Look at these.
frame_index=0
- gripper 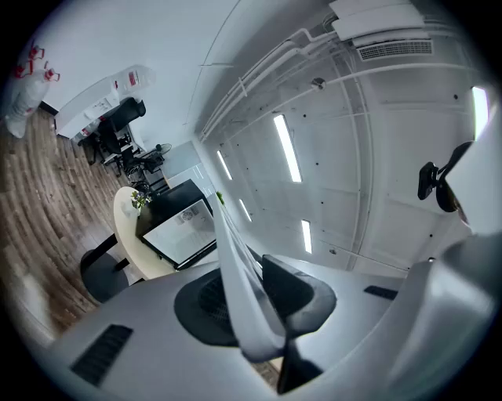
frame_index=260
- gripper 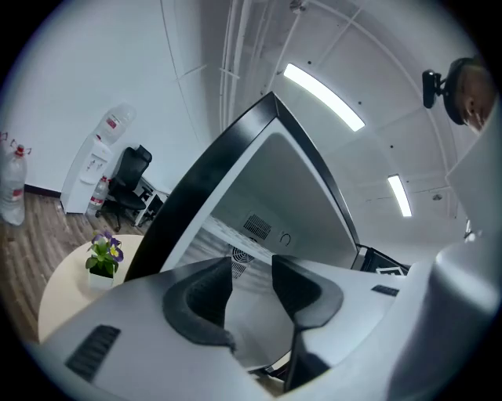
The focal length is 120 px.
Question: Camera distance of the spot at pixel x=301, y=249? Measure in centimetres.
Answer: 37.3 cm

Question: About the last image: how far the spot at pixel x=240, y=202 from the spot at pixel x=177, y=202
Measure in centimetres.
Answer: 22.4 cm

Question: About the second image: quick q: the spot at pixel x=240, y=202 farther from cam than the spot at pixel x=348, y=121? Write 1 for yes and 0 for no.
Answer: 0

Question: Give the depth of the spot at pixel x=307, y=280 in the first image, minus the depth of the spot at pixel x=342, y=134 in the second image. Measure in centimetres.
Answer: -171.3 cm

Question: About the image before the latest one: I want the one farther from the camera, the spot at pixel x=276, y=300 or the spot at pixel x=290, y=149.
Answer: the spot at pixel x=290, y=149

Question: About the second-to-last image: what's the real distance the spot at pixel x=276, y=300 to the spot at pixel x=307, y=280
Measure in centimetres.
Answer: 3.9 cm

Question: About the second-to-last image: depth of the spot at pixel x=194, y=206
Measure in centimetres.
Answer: 88.8 cm

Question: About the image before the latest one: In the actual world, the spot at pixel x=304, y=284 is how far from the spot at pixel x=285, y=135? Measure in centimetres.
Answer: 201.3 cm

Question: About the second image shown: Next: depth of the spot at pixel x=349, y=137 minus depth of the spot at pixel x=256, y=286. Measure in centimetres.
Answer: 137.7 cm

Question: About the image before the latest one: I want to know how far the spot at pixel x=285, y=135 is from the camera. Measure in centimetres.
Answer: 169.2 cm

